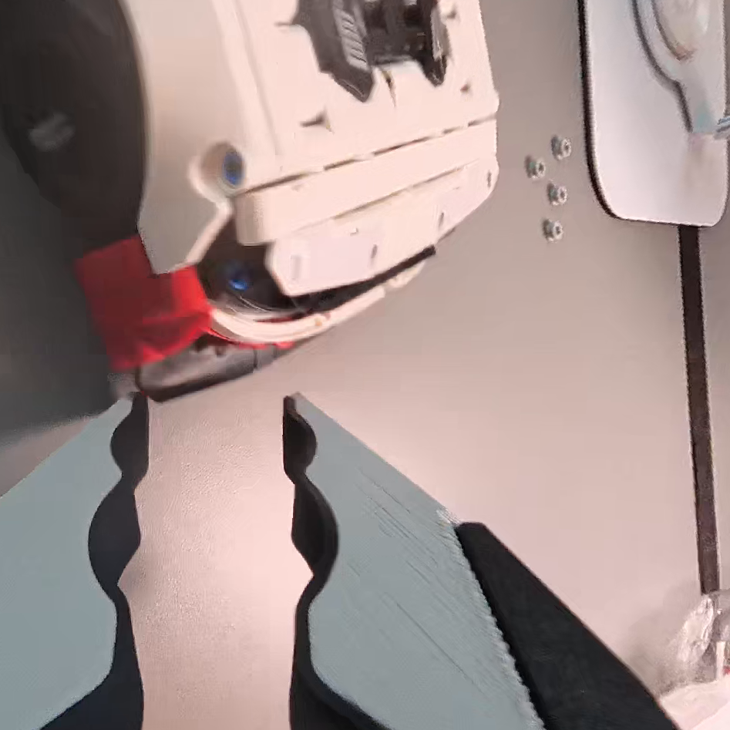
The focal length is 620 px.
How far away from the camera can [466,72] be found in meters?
0.164

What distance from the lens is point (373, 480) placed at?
105 millimetres

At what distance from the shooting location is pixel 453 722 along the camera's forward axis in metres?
0.066

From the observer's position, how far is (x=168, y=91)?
10.1cm

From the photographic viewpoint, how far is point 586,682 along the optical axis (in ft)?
0.243

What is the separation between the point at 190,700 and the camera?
0.496 feet
